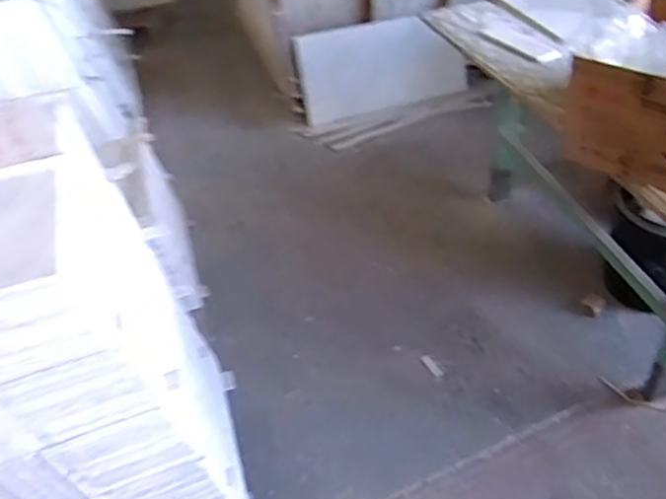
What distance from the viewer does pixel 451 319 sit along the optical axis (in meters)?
1.845

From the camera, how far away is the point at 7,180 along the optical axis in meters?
0.982

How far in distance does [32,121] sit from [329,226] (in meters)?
1.194

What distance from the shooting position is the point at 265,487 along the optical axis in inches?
64.45

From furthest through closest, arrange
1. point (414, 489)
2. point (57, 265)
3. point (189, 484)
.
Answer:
point (414, 489), point (189, 484), point (57, 265)

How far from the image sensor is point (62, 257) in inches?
35.15

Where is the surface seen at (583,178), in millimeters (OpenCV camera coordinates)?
(730, -204, 1702)

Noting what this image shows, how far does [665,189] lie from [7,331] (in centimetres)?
101.5

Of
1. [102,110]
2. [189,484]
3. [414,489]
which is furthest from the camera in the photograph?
[102,110]

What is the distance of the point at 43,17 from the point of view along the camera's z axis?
6.991 feet

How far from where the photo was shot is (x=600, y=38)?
1050 mm

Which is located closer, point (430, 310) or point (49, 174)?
point (49, 174)

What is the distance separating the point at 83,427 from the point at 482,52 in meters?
1.144

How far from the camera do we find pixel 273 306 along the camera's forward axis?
6.537 feet

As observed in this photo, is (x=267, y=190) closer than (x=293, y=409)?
No

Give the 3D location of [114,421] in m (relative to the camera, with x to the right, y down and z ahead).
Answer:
(-0.306, 0.248, 1.021)

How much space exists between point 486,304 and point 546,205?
0.391 m

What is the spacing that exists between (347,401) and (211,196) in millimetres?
910

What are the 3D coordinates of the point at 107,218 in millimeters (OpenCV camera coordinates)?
(-363, -57, 1135)

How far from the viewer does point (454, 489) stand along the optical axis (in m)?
1.497

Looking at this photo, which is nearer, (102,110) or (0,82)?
(0,82)

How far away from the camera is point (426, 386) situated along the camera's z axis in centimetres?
173.3

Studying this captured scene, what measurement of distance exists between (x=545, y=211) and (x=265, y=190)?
3.172ft
